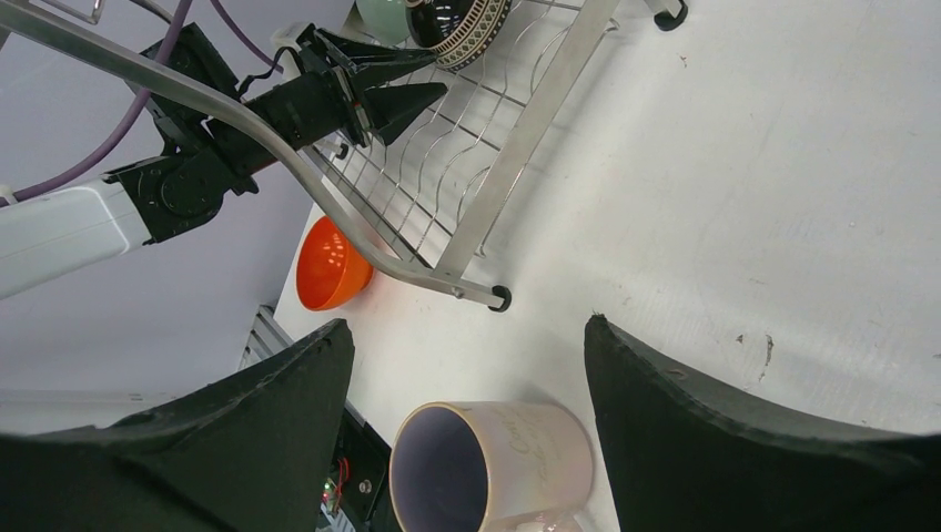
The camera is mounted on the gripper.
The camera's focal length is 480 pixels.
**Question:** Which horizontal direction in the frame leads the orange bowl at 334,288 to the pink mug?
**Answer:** right

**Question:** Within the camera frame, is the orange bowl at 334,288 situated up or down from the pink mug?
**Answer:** up

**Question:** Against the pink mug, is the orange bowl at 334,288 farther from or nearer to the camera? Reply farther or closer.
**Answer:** farther

